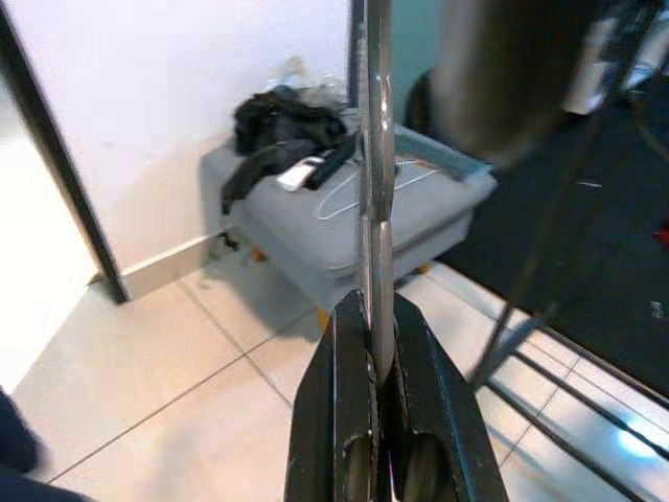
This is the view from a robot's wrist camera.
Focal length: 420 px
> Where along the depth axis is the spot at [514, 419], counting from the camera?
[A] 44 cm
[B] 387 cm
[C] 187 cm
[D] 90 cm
D
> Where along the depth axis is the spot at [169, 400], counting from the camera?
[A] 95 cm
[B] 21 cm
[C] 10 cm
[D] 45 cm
A
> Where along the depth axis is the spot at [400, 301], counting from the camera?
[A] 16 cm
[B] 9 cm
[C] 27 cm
B
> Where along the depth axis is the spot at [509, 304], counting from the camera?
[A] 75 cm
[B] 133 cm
A
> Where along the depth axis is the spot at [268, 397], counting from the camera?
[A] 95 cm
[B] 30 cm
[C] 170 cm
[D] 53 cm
A
